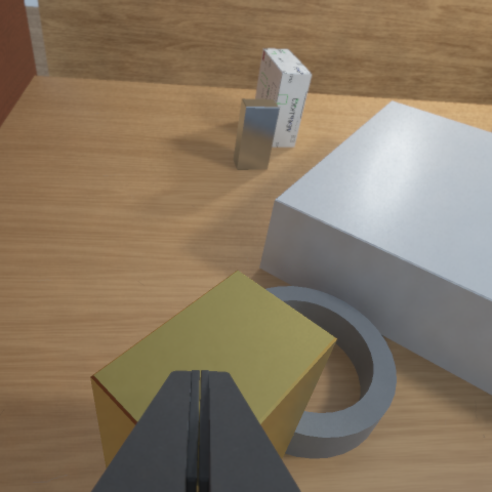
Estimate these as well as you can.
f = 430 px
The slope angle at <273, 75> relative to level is 90 degrees.
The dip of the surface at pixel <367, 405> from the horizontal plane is 0 degrees.
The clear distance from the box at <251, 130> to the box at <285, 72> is 3.1 cm.
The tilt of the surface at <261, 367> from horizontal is 0 degrees.
